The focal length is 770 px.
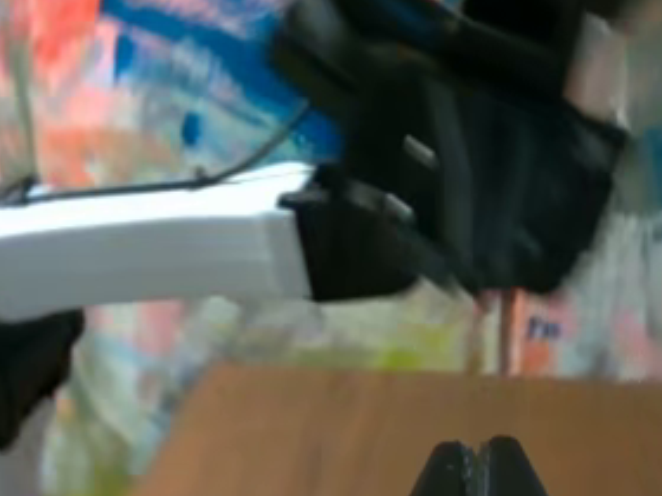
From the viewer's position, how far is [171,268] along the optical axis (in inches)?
15.79

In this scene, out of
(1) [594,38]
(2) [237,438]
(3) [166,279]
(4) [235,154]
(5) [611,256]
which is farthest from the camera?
(4) [235,154]

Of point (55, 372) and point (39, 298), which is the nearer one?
point (39, 298)

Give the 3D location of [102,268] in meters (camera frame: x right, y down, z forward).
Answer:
(-0.112, 0.009, 0.412)

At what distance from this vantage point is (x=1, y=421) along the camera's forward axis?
1.509 feet

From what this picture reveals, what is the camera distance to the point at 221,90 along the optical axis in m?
1.288

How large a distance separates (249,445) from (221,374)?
0.566ft

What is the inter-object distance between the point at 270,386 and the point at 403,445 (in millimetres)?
227

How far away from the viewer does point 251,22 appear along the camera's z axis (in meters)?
1.224

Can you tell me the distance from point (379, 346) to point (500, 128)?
1.148m

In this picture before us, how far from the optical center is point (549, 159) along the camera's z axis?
247 millimetres

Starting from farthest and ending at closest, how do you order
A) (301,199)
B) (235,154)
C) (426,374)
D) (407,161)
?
(235,154)
(426,374)
(301,199)
(407,161)

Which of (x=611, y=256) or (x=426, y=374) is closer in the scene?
(x=426, y=374)

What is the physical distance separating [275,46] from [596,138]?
0.522 ft

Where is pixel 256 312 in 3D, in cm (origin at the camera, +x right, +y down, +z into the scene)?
(-12.0, 11.0, 136.8)

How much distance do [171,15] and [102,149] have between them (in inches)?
10.92

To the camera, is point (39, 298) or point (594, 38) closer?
point (594, 38)

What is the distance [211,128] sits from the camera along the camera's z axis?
1322mm

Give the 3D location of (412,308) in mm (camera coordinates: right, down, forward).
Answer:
(144, 103, 1325)

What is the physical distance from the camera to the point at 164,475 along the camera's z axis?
96.4cm

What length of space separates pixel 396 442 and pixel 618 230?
0.519 m

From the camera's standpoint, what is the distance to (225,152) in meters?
1.332

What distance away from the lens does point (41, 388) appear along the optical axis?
0.493 meters
